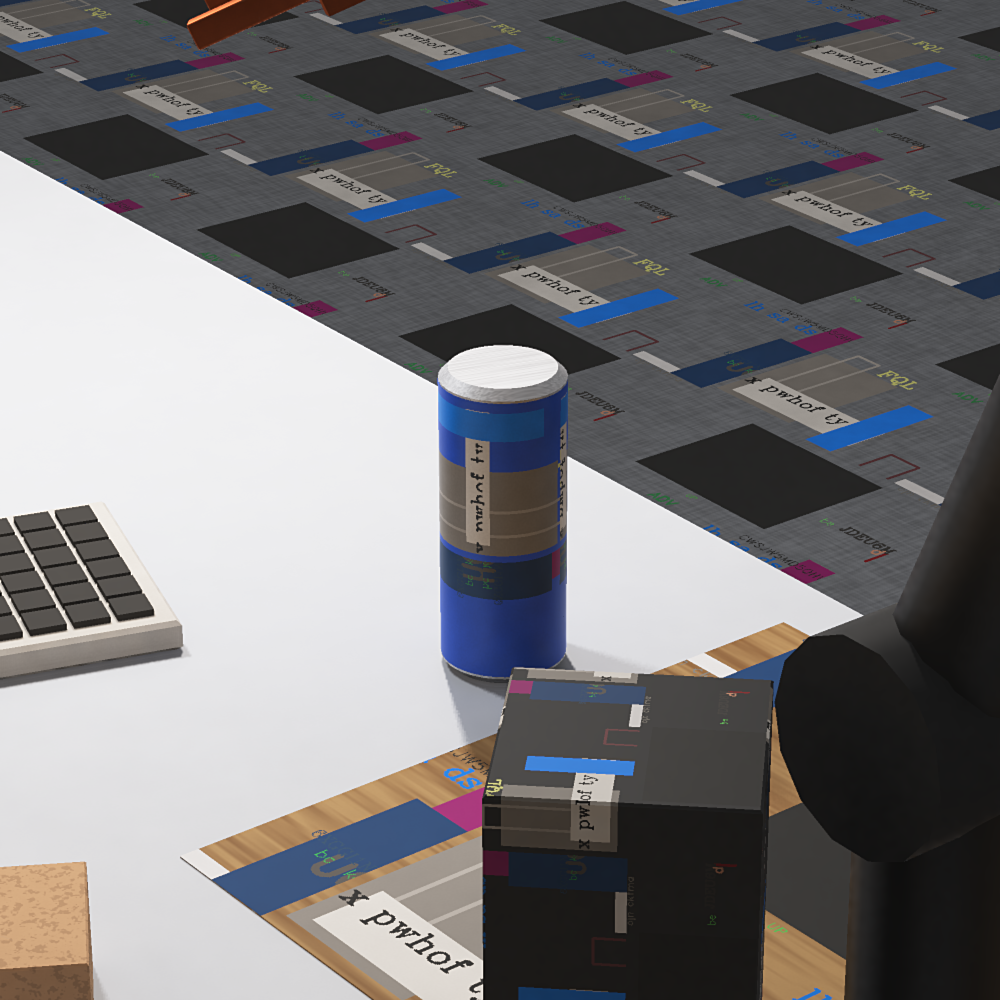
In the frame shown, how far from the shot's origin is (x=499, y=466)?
136.8 centimetres

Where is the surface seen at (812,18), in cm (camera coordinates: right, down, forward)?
(42.0, -64.8, 455.5)

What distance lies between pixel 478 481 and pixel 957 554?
18.37 inches

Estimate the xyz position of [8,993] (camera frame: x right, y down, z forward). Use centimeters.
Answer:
(-16.6, 16.7, 114.5)

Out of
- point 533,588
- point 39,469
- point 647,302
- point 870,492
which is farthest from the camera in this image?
point 647,302

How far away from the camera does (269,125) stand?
4.16 m

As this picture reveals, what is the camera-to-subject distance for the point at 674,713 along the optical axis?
0.95 meters

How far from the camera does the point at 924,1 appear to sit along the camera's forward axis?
4625 mm

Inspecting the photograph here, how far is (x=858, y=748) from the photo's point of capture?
0.96 metres

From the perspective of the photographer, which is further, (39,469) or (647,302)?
(647,302)

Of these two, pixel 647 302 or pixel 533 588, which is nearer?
pixel 533 588

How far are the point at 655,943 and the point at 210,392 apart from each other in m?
0.81

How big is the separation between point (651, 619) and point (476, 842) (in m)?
0.20

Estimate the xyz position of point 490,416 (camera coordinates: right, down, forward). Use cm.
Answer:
(-0.4, -3.4, 135.9)

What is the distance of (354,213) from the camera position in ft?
12.74

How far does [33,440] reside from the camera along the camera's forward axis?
163.9cm

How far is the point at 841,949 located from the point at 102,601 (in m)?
0.39

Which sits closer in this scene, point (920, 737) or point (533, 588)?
point (920, 737)

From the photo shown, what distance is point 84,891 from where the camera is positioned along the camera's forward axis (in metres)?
1.19

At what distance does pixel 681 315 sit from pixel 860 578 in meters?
0.64

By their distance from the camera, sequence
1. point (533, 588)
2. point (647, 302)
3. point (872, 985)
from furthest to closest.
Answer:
1. point (647, 302)
2. point (533, 588)
3. point (872, 985)

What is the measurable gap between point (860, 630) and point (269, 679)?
502 mm

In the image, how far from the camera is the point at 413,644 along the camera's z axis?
56.95 inches
